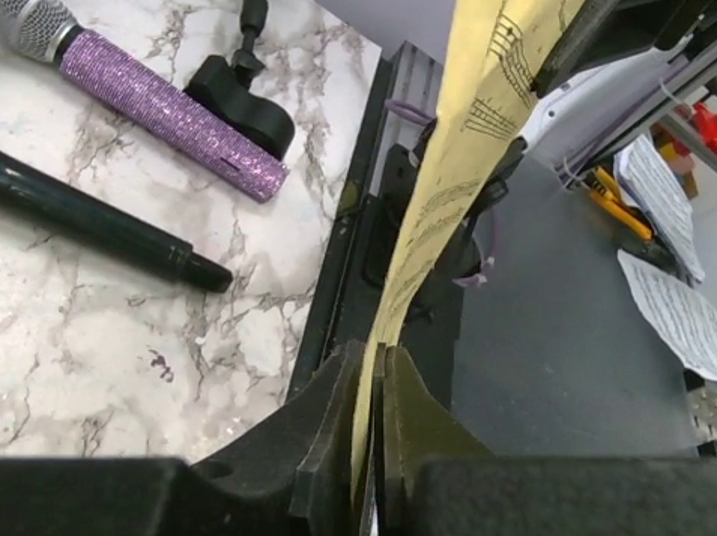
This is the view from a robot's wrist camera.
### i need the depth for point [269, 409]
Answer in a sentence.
Measured from the camera, point [269, 409] is 426 mm away.

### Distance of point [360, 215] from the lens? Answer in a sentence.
The distance from the camera to point [360, 215] comes out to 581 mm.

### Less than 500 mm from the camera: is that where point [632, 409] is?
No

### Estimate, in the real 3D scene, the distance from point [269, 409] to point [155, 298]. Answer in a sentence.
Taking depth into account, point [269, 409] and point [155, 298] are 112 mm apart.

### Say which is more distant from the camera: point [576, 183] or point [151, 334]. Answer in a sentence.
Of point [576, 183] and point [151, 334], the more remote from the camera is point [576, 183].

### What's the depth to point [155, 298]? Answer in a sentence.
Along the camera's viewing axis, point [155, 298] is 423 mm out.

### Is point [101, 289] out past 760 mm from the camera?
No

